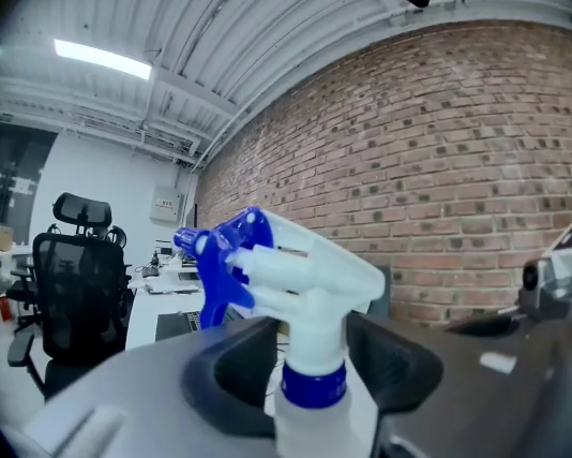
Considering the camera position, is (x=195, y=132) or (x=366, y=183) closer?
(x=366, y=183)

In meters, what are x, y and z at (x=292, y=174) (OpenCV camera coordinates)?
(0.038, -0.332, 0.955)

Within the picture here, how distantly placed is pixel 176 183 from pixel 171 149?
0.594 m

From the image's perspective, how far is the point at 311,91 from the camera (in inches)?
39.33

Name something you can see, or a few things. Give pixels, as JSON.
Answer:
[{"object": "spray bottle", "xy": [311, 283]}]

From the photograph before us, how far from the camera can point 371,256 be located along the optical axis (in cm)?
54.5

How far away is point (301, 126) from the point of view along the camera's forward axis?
990mm

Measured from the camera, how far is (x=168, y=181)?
2553 millimetres

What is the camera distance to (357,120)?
68.6 cm

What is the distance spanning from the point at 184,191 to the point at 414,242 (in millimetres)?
3281

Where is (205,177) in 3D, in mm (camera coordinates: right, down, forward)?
(-1328, -837, 2505)

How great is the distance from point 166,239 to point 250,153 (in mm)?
2146

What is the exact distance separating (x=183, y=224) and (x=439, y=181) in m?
3.237

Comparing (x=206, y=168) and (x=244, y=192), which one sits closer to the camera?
(x=244, y=192)

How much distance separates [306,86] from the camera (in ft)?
3.446

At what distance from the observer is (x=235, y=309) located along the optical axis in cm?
54.1

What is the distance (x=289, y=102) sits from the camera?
1165 mm

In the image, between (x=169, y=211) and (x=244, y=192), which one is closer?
(x=244, y=192)
